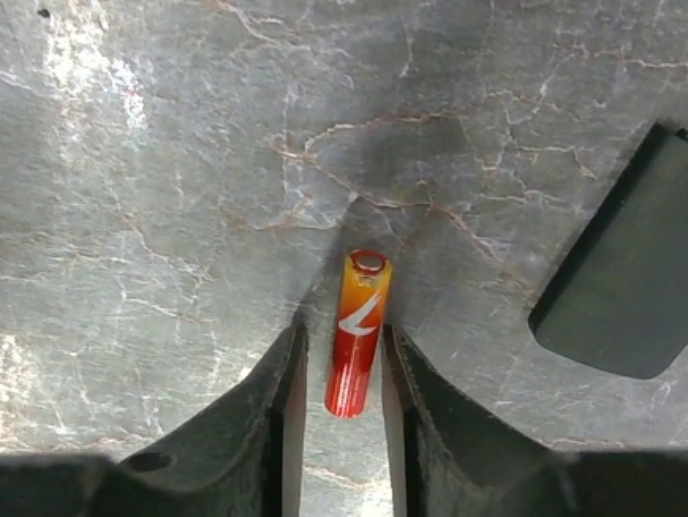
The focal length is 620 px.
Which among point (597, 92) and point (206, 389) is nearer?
point (597, 92)

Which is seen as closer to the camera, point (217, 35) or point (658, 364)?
point (217, 35)

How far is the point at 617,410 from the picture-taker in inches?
6.52

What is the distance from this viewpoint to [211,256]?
140 mm

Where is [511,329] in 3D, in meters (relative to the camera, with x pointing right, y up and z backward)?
(0.041, -0.017, -0.151)

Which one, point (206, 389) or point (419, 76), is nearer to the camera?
point (419, 76)

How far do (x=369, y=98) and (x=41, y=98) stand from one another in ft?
0.21

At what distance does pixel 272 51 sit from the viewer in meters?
0.12

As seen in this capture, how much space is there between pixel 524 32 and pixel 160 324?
103 millimetres

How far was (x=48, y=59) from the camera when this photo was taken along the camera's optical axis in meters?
0.12

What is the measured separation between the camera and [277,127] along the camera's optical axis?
12.4cm

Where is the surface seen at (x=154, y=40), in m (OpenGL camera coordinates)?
(-0.035, 0.041, -0.115)

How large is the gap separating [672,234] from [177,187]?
106 millimetres

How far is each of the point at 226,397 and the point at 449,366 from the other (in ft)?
0.24

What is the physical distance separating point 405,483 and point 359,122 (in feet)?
0.23

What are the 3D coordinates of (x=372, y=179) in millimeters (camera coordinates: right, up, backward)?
(6, 17, -130)

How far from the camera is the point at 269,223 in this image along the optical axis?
13.6 centimetres

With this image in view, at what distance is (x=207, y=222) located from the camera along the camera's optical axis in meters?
0.14

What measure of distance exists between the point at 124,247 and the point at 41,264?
2.0cm

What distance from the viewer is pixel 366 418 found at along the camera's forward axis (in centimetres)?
16.6

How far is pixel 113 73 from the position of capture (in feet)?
0.39
